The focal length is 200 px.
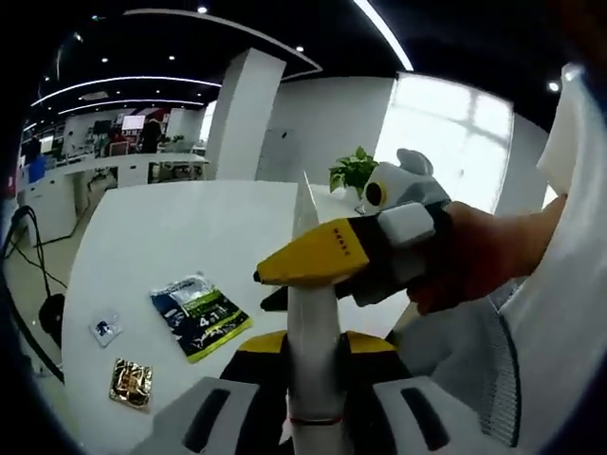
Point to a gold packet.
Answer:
[131, 384]

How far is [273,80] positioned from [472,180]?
3.067 meters

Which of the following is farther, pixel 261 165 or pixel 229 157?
pixel 261 165

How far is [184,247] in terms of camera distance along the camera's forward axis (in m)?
0.397

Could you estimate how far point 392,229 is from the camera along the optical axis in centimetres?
9.4

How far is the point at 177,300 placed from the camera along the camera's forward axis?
0.852 feet

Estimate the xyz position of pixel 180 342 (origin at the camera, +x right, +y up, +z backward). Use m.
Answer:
(-0.176, -0.136, -0.198)

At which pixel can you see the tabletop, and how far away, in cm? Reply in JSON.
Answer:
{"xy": [171, 227], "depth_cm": 45.6}

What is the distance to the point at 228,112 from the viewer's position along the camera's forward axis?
2114mm

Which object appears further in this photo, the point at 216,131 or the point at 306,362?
the point at 216,131

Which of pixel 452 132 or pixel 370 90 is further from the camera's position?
pixel 370 90

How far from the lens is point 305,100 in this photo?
2.838 m

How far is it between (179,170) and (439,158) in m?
4.365

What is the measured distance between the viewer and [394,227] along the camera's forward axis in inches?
3.73

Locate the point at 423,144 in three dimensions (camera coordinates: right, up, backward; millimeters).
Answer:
(1407, 1219, -2060)

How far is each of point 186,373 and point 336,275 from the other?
0.764ft

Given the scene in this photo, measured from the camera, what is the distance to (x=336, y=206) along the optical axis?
44.38 inches

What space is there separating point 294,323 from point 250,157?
3.086 meters

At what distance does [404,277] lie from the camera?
0.110 m

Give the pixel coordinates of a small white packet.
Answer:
(105, 328)
